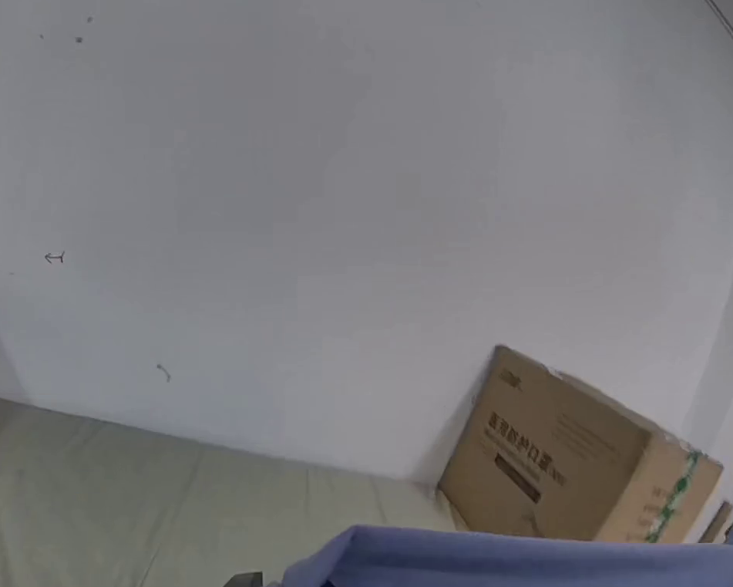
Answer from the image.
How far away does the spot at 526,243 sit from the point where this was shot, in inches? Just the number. 51.4
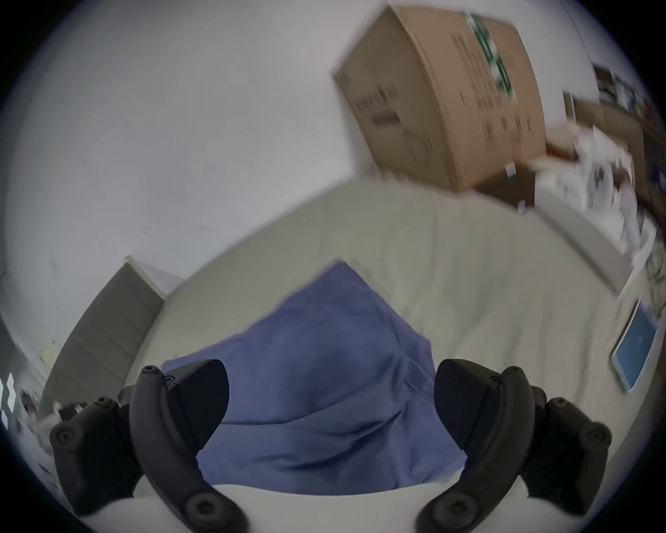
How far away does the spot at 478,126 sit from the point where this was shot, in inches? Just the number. 13.5
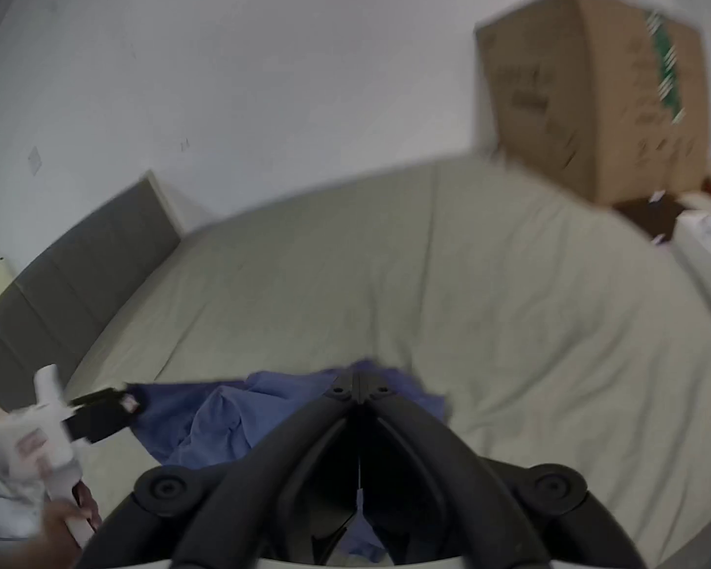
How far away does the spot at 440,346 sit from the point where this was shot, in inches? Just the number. 13.7
